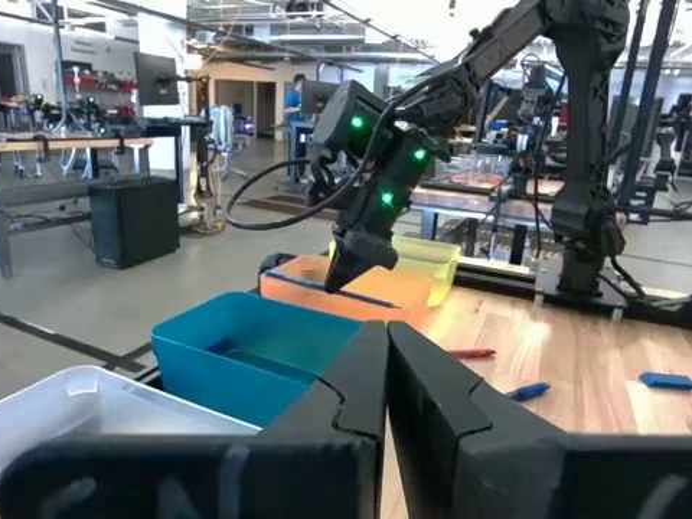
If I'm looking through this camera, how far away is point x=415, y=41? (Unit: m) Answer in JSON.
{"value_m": 4.867}
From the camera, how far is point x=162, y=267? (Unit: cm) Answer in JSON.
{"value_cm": 338.8}
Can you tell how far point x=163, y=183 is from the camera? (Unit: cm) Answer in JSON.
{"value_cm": 348.5}
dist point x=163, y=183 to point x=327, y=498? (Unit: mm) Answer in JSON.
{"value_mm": 3751}
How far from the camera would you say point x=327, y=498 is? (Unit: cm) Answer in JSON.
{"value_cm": 3.5}
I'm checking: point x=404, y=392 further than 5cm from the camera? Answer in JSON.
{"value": true}
